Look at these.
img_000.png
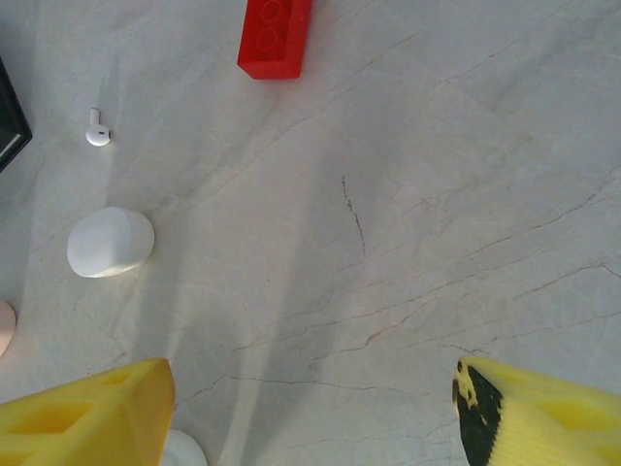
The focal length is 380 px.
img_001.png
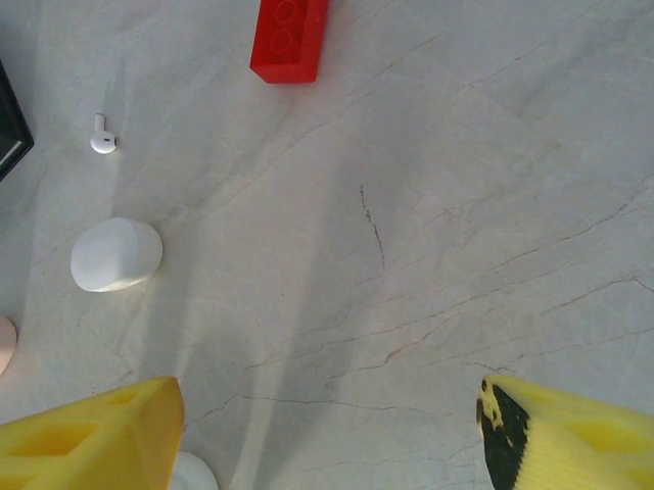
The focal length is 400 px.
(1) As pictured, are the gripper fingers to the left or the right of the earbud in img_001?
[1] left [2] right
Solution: 2
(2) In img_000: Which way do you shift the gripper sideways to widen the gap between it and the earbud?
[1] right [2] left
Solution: 1
